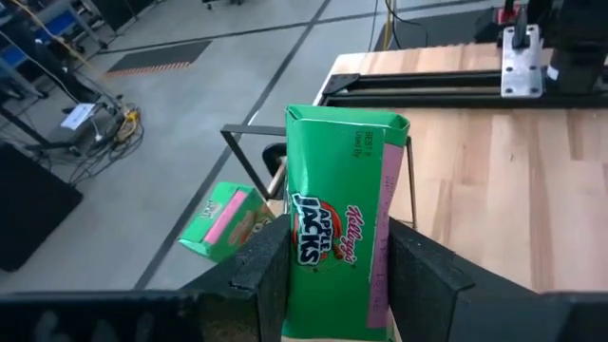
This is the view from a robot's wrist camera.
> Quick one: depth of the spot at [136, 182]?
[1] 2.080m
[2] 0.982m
1
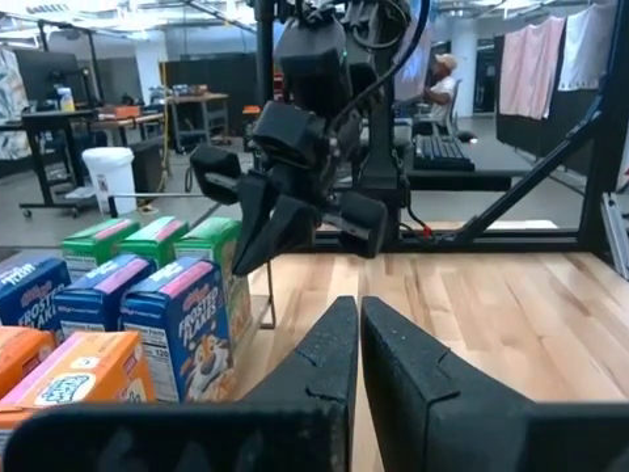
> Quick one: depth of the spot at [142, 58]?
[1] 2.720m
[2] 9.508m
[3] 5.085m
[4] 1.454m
3
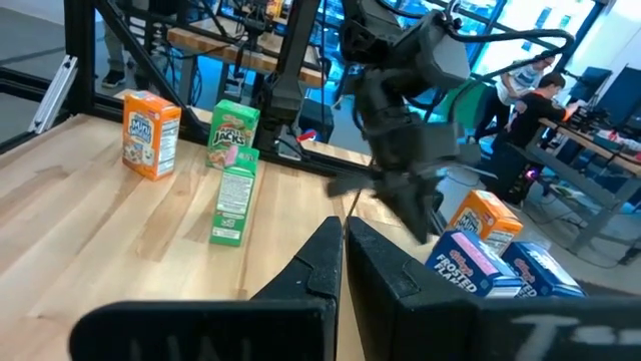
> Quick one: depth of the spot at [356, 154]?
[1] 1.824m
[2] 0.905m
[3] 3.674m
2
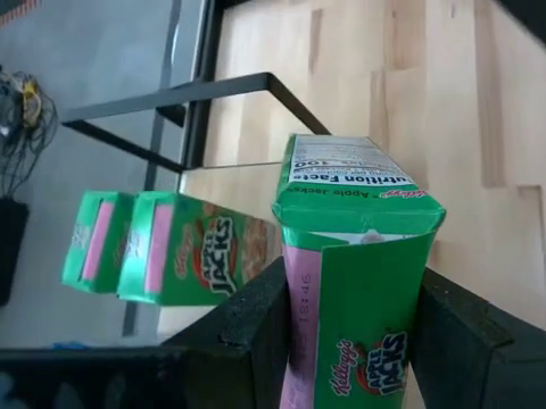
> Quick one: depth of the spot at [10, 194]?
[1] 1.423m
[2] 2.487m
2
